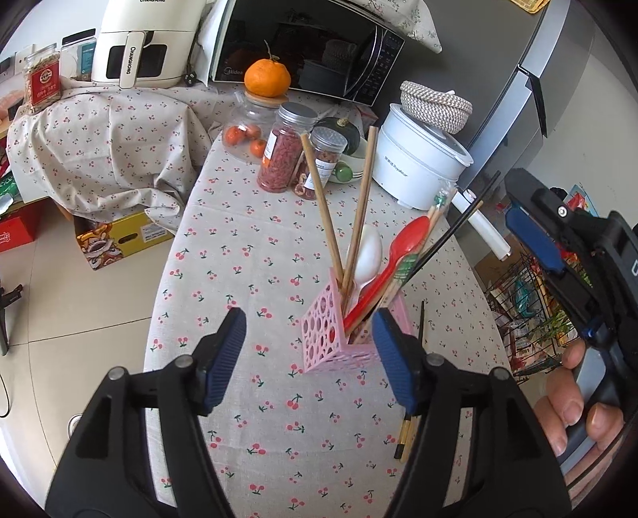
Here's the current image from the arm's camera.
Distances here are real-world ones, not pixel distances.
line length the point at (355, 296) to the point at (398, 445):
19.4 cm.
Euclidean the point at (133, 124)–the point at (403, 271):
52.0 cm.
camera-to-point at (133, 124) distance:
34.3 cm.
